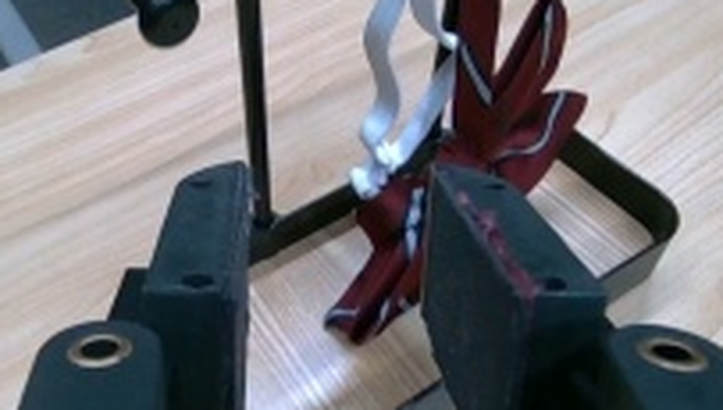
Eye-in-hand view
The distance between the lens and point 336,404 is 0.292 m.
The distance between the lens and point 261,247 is 0.326 m.
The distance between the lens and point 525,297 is 0.076 m.
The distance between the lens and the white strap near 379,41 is 0.234 m.
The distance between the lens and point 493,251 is 0.085 m.
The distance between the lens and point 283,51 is 0.445 m.
